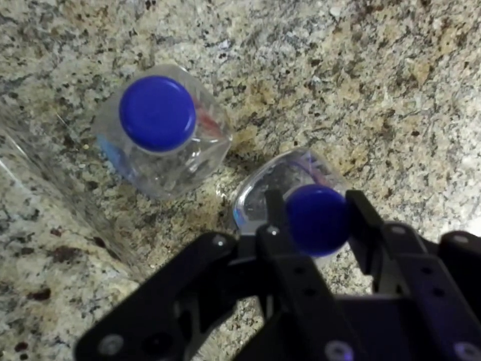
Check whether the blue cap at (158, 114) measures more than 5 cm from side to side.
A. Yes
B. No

B

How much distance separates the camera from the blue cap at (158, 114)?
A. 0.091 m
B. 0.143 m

B

